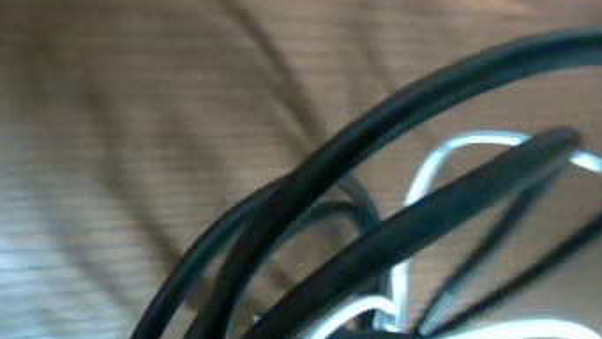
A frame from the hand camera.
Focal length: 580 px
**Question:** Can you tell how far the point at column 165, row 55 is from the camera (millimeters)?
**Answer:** 175

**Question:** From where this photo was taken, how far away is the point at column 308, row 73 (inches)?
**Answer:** 8.0

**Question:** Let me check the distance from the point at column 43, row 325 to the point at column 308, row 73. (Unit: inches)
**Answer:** 4.8

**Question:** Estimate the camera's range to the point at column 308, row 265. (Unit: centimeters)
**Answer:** 21.4

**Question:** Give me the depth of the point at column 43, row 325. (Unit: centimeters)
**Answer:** 16.4

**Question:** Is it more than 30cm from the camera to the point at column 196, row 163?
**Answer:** no

